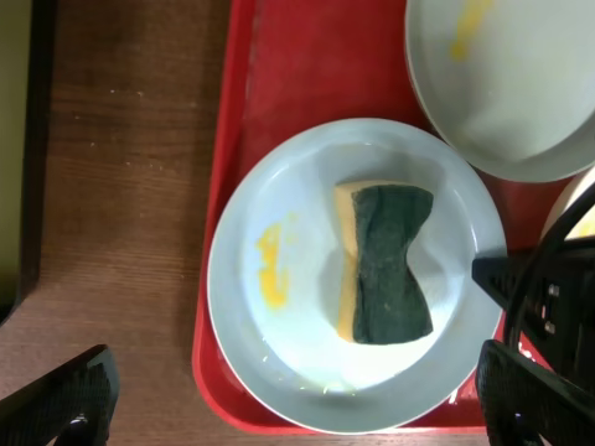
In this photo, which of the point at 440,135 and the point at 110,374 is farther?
the point at 440,135

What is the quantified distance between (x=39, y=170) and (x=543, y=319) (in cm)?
27.1

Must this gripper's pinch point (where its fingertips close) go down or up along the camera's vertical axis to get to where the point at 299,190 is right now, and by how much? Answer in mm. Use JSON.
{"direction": "up", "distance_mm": 54}

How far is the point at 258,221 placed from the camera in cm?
24.0

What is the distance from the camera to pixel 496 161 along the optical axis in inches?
10.53

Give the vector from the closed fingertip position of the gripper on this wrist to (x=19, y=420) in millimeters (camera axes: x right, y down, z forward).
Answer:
(-44, -2, -31)

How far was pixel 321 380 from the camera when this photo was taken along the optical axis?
0.832 ft

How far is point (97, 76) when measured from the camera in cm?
22.2

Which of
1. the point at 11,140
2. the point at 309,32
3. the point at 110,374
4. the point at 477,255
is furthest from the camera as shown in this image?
the point at 477,255

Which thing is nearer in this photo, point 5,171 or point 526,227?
point 5,171

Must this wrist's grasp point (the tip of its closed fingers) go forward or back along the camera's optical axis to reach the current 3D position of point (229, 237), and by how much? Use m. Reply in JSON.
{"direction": "forward", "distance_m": 0.135}

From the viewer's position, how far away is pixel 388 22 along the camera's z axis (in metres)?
0.254

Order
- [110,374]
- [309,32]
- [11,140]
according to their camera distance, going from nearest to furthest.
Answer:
[110,374]
[11,140]
[309,32]

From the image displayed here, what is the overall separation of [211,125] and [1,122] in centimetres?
10.8

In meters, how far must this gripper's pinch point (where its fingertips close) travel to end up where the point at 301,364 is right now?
0.164

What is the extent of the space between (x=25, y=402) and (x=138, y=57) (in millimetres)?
205

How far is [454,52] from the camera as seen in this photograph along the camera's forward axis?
10.06 inches

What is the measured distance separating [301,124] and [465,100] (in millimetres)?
111

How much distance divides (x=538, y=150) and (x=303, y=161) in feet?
0.555

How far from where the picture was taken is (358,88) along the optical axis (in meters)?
0.251

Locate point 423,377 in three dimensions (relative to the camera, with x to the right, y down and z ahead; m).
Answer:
(0.082, 0.101, 0.260)

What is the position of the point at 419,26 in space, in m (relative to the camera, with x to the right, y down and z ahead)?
(0.073, -0.117, 0.239)

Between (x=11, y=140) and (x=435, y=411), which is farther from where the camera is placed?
(x=435, y=411)

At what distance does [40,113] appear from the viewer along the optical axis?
0.204 meters

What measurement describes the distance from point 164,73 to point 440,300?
22.3 cm

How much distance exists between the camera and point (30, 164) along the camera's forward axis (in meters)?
0.197

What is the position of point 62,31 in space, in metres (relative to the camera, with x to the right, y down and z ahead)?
(-0.127, -0.104, 0.217)
